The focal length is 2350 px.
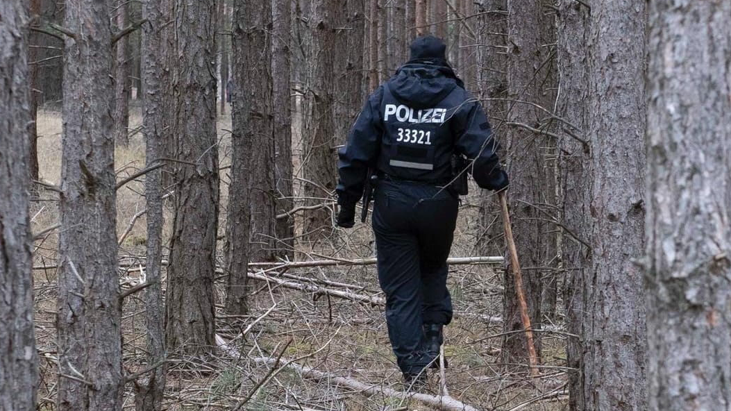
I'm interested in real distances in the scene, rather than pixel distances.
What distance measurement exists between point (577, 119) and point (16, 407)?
13.2ft

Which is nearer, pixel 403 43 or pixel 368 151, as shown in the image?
pixel 368 151

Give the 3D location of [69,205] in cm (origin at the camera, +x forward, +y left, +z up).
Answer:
(946, 119, 0)

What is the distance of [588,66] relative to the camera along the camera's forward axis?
9694mm

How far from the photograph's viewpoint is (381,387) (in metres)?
15.2

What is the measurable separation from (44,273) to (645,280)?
16.8 m

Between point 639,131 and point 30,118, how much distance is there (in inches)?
99.4

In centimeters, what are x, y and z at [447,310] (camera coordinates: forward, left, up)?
(1639, -57, -73)

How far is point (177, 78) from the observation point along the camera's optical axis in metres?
15.3

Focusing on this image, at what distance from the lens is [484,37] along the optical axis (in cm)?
1834

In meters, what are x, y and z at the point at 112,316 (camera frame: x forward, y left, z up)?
(9.67, 1.04, -0.46)

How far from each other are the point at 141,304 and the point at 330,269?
4.75m

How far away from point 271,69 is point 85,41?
41.7 feet

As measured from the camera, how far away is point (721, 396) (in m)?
6.07

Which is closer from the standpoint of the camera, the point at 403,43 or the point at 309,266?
the point at 309,266

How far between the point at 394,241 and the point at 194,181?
1556 mm

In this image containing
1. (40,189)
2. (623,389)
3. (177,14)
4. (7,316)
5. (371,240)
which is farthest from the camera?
(40,189)

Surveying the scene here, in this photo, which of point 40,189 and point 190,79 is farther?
point 40,189

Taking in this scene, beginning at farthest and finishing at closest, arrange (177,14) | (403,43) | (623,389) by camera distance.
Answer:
(403,43), (177,14), (623,389)

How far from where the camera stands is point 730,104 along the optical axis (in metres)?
6.02

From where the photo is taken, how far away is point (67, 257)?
9.52 m

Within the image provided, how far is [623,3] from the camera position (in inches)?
373

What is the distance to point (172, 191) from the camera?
692 inches
